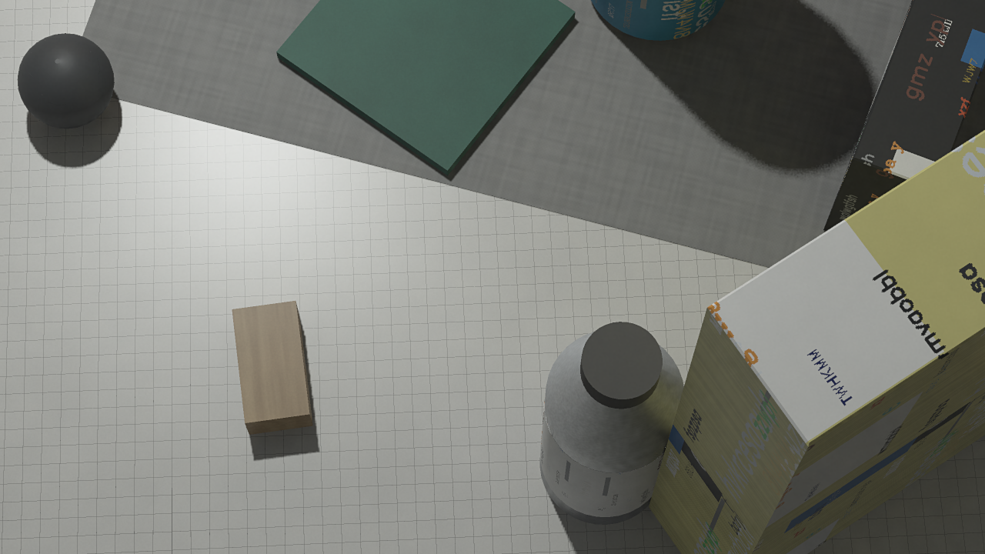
In this photo, does the ball near column 65, row 81 lie less than 50 centimetres from the point the shot was taken from? (yes/no)
Answer: No.
Work out which of the spot at pixel column 710, row 373 and the block near column 272, row 368 is closer to the camera. Reply in plain English.
Answer: Of the spot at pixel column 710, row 373 and the block near column 272, row 368, nearest the camera position is the spot at pixel column 710, row 373.
Estimate the distance from the camera to the bottle near column 608, row 422. Give it in cm. Reply in plain English.
Answer: From where the picture was taken, the bottle near column 608, row 422 is about 85.3 centimetres away.
Guess how far the spot at pixel column 304, row 364 is from the lens. Give it in cm. Reply in plain English.
Answer: Along the camera's viewing axis, the spot at pixel column 304, row 364 is 98.3 centimetres out.
As seen in the photo, which lies farther from the camera: the spot at pixel column 689, row 512 or the spot at pixel column 890, row 412? Reply in plain English.
Answer: Of the pair the spot at pixel column 689, row 512 and the spot at pixel column 890, row 412, the one farther out is the spot at pixel column 689, row 512.
Camera-to-spot at pixel column 323, row 368 range? Give it in cm. Reply in plain English.
Answer: The spot at pixel column 323, row 368 is at a depth of 99.4 centimetres.
In this picture, how far from the camera is the spot at pixel column 91, row 369? Give it in cm. Reply in plain English.
Answer: The spot at pixel column 91, row 369 lies at roughly 99.4 centimetres from the camera.
how about the spot at pixel column 554, row 7, is it farther than 50 centimetres from the camera
(yes/no)
Answer: Yes.
